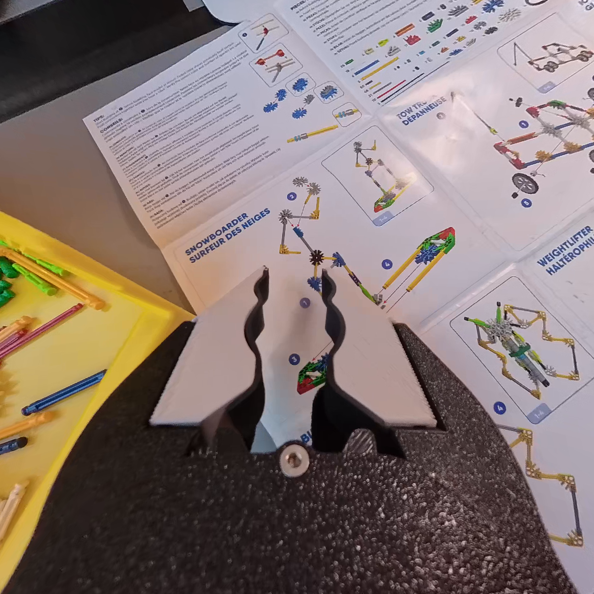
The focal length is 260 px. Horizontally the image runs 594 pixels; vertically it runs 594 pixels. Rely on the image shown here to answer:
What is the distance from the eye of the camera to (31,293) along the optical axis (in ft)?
0.579

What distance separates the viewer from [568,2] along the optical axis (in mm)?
209

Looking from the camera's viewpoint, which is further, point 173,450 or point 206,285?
point 206,285

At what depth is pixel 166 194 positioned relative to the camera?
7.54 inches

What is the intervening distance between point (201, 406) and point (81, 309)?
0.161m

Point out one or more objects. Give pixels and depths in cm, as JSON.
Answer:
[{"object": "wide white folded instruction sheet", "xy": [473, 256], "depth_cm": 16.8}, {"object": "unfolded instruction sheet", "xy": [424, 203], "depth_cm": 17.8}]

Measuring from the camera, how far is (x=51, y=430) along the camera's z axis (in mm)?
156

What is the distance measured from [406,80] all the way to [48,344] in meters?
0.321

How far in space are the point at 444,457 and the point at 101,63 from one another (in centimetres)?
35.5

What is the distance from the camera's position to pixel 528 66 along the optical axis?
19.8 centimetres

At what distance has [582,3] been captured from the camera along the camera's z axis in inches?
8.19

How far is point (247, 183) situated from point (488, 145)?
17.7cm

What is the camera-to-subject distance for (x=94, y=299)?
0.170 metres

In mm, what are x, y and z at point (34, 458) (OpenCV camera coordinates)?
(-154, 95, 152)

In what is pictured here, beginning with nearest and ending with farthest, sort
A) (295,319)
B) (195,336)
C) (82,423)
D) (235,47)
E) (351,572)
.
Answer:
(351,572), (195,336), (82,423), (295,319), (235,47)

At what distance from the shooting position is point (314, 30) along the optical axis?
219 millimetres

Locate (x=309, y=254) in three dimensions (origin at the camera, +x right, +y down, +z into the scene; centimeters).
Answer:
(0.9, -2.9, 17.5)

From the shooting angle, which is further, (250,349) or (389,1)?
(389,1)
